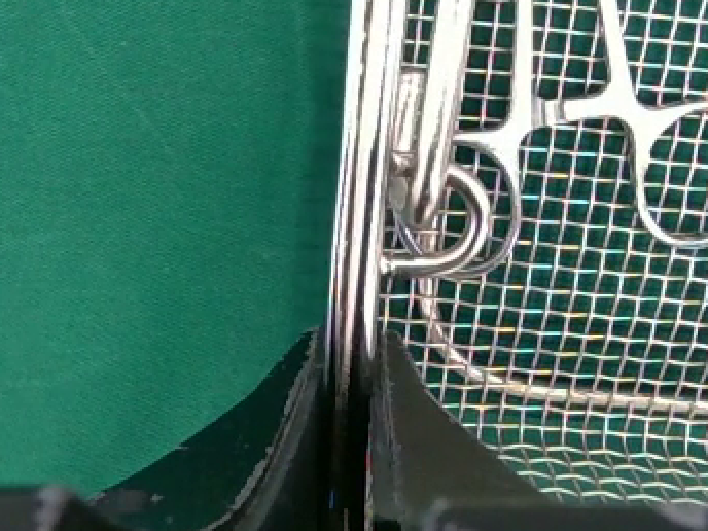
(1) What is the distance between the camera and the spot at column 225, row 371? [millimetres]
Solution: 191 millimetres
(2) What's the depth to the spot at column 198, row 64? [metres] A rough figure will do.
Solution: 0.17 metres
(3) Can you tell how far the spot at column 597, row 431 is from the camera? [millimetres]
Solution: 186 millimetres
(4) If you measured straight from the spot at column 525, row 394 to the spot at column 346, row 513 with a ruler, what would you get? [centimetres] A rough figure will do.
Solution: 7 centimetres
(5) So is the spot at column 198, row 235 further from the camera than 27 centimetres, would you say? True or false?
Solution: false
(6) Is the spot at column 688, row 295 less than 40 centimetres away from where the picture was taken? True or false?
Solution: true
